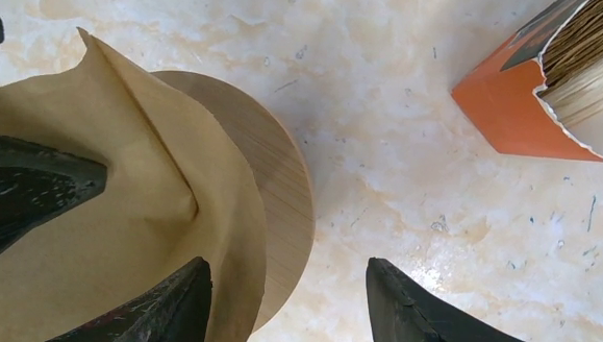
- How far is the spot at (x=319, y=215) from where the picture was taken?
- 32.5 centimetres
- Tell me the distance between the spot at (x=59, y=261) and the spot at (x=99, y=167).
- 3.6 centimetres
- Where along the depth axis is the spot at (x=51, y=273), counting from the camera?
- 15.0 centimetres
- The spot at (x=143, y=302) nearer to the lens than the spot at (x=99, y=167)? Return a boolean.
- True
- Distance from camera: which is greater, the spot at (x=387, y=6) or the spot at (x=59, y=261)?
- The spot at (x=387, y=6)
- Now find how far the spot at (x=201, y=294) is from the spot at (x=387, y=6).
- 25.4 centimetres
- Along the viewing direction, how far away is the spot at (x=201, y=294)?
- 12.8 centimetres
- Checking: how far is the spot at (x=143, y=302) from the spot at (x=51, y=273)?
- 7.0 centimetres
